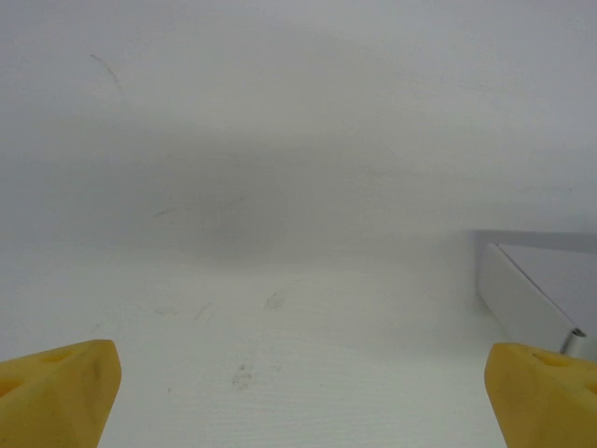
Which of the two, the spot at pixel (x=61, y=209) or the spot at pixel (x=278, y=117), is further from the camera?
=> spot at pixel (x=278, y=117)
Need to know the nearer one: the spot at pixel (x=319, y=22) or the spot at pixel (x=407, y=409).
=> spot at pixel (x=407, y=409)
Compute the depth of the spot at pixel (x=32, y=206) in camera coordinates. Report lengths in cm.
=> 24.8
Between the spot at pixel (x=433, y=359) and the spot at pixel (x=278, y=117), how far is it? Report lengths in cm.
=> 22.1
